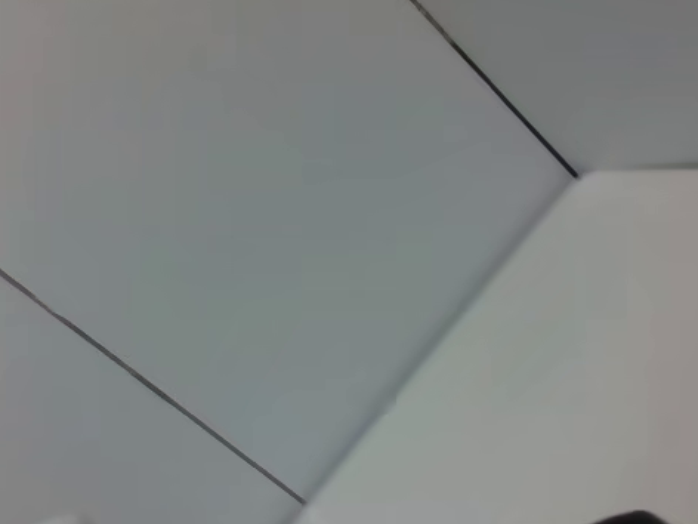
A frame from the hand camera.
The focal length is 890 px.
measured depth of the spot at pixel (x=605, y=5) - 660 mm
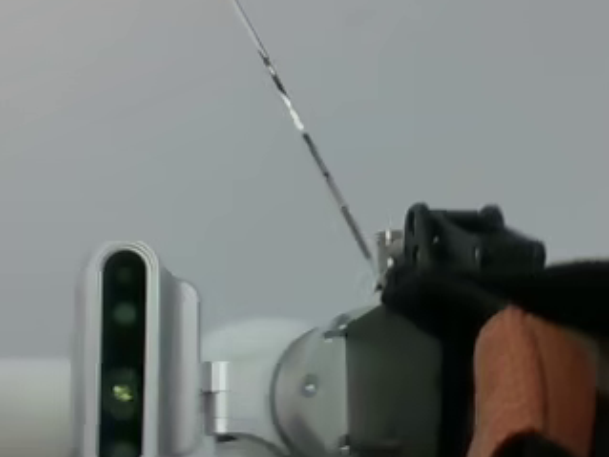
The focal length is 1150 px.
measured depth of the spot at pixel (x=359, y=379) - 365 mm
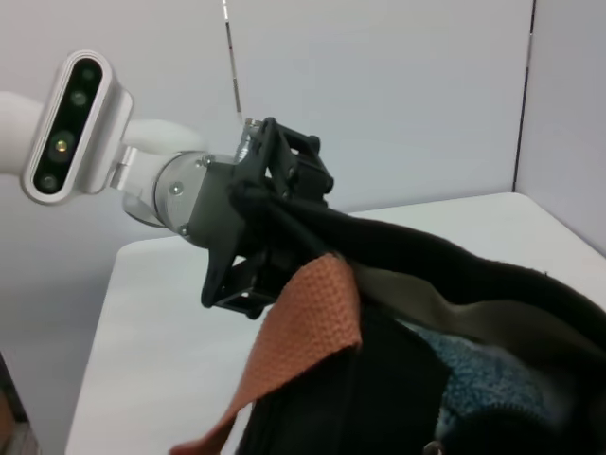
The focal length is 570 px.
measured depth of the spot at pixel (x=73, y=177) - 327 mm
